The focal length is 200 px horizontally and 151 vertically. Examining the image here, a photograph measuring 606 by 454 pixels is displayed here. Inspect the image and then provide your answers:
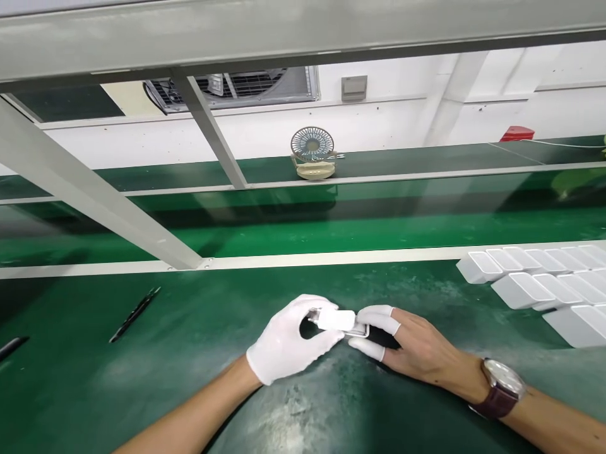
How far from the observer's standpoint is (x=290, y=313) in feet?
0.87

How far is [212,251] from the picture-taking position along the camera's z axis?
0.52 m

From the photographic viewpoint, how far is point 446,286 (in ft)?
1.14

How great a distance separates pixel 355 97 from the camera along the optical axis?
5.516ft

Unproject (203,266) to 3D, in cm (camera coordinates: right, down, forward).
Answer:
(-22.5, 11.9, 47.2)

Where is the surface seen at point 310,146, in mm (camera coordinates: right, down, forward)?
(29, -371, 691)

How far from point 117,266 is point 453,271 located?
2.439 feet

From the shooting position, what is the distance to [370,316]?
9.92 inches

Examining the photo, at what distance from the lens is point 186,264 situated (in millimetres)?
447

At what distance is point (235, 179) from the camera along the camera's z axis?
0.74 meters

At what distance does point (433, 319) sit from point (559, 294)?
18.8cm

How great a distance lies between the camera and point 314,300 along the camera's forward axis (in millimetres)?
282

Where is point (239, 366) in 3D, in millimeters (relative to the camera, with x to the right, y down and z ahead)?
(-81, 237, 258)

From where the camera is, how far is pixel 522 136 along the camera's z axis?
1.77 metres
